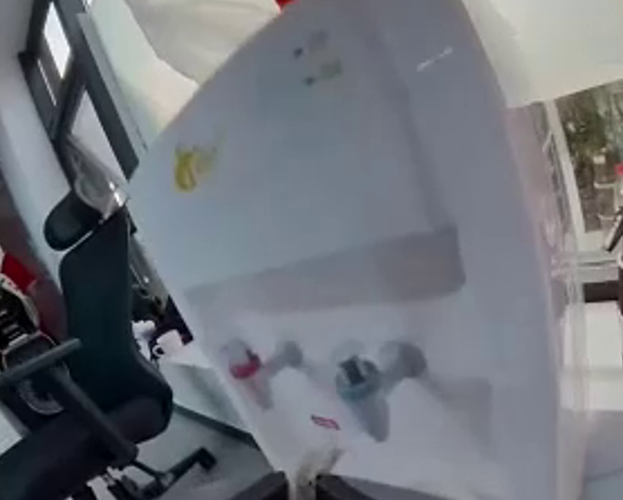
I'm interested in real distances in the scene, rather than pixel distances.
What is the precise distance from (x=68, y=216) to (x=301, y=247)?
1.157m

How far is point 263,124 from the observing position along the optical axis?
146 millimetres

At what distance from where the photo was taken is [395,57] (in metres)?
0.103

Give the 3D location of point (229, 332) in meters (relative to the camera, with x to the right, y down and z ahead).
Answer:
(-0.065, 0.065, 0.257)

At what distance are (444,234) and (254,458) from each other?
1256mm

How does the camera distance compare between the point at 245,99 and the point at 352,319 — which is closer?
the point at 245,99

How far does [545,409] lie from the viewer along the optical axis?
12.1cm

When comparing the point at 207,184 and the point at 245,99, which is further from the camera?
the point at 207,184

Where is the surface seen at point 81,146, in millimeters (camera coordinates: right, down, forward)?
(-1422, -696, 1892)

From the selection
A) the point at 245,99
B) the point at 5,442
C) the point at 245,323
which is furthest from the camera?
the point at 5,442

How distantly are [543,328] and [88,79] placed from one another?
71.09 inches

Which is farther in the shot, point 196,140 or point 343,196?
point 196,140

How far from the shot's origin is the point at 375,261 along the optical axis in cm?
14.4

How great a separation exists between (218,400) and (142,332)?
0.655 metres

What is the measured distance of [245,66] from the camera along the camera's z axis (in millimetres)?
140

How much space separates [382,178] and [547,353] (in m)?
0.093

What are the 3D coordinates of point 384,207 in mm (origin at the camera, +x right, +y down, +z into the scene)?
(28, -17, 129)

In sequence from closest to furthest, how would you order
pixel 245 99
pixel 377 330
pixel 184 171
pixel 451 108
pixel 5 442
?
pixel 451 108
pixel 245 99
pixel 377 330
pixel 184 171
pixel 5 442

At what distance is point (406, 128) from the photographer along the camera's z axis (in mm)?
111

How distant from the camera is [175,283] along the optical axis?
27.3cm

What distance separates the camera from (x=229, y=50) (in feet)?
0.695

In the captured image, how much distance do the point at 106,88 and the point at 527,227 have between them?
1718mm

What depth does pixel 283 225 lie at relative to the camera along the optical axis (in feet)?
0.542
